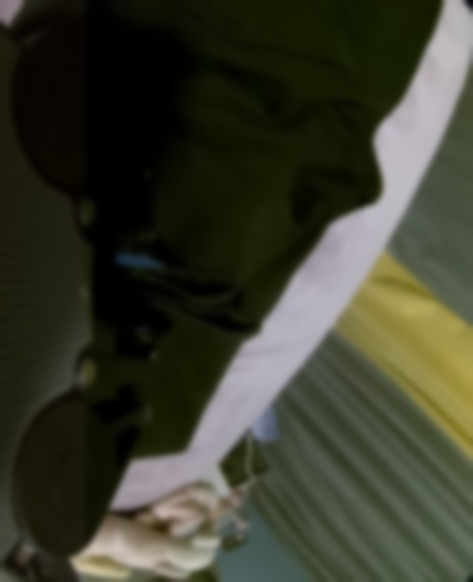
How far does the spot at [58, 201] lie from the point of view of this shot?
It's 1.9 inches away.

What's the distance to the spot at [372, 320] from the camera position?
Its depth is about 32.6 inches.

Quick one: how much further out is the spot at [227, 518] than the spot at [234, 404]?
Something like 11.0 inches.

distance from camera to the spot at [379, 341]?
Its depth is about 33.4 inches.

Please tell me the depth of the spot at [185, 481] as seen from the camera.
It's about 23.0 inches away.

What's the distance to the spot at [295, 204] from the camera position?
Its depth is about 6.0 inches.

